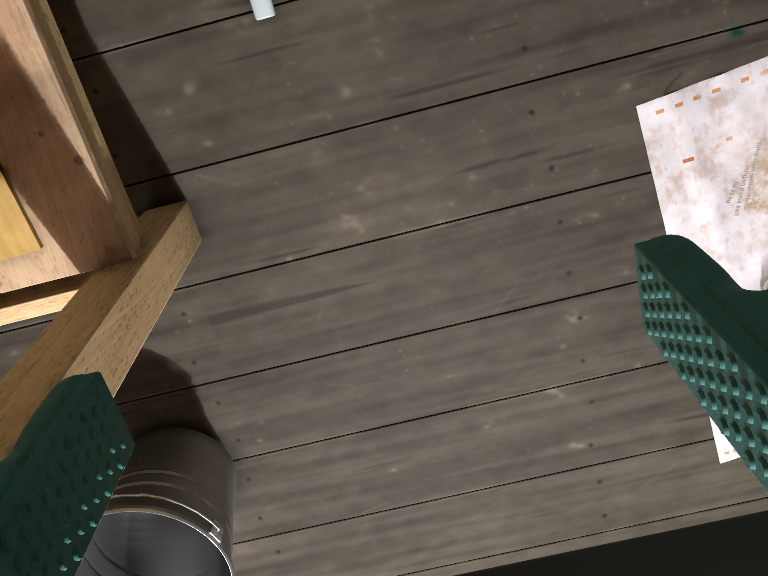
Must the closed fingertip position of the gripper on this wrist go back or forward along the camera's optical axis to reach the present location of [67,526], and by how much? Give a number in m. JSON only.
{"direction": "back", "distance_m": 0.026}

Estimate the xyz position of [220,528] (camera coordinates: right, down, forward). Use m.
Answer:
(-0.251, 0.369, 1.120)

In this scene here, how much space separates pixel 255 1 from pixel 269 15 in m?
0.026

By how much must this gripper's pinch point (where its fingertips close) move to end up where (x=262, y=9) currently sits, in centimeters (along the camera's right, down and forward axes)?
(-16.6, -40.0, 86.4)

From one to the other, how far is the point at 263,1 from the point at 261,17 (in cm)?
2.1

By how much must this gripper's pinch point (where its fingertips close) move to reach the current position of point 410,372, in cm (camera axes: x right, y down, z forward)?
(4.9, 13.6, 113.3)

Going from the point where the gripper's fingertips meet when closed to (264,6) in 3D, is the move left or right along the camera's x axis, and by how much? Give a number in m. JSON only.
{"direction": "left", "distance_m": 0.163}

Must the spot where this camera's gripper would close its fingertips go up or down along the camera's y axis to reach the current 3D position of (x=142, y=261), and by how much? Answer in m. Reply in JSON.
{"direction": "up", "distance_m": 0.046}

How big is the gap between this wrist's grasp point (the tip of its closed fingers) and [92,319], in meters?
0.689

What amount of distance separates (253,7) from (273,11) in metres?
0.028

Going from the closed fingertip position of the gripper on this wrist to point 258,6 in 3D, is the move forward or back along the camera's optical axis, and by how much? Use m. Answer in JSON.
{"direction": "forward", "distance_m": 0.863}

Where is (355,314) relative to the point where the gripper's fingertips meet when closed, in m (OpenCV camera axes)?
(-0.045, 0.032, 1.083)

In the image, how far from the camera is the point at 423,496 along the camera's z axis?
1.399 meters

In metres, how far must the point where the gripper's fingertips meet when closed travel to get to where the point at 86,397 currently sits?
0.057

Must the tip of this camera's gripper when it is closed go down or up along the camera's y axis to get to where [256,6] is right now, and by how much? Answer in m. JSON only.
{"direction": "up", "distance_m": 0.404}

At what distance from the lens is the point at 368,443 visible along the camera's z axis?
4.412ft

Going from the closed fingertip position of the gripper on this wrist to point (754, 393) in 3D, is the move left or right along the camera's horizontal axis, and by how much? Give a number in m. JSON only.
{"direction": "right", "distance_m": 0.053}

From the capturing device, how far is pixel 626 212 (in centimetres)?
117.5

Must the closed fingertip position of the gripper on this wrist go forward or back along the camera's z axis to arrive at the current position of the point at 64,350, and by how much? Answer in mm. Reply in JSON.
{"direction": "forward", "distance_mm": 560}

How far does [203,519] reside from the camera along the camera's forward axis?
1121mm
